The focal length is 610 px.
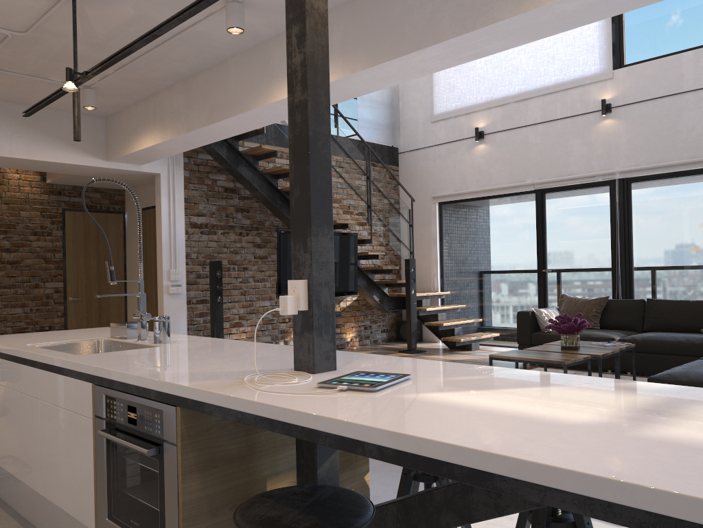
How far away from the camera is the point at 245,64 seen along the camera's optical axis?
444 cm

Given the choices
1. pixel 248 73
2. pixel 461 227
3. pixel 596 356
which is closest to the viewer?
pixel 248 73

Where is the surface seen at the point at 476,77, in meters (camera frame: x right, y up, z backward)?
(1.70, 2.68, -8.33)

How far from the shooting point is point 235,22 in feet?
11.8

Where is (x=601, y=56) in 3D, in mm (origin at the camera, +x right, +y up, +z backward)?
(2916, 2536, -7112)

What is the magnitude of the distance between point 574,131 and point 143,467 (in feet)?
22.2

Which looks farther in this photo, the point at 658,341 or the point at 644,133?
the point at 644,133

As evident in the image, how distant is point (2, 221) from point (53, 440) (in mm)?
5471

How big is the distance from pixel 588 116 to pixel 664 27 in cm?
119

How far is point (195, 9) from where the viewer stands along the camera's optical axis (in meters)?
2.49

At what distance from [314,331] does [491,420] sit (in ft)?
2.54

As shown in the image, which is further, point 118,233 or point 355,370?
point 118,233

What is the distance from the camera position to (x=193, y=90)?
4.96 metres

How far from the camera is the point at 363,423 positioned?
1256 mm

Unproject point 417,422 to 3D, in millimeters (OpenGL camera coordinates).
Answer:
(136, -306, -1251)

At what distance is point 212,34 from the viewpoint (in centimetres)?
412

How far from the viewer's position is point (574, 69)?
7343mm

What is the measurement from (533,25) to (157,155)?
4.01 metres

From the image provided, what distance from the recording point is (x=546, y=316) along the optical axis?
6479 millimetres

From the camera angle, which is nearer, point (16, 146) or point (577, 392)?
point (577, 392)

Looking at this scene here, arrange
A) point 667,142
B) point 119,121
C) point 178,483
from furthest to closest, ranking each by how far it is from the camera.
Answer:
point 667,142 → point 119,121 → point 178,483

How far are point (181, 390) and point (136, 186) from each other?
21.8 feet

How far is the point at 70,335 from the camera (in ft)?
11.4
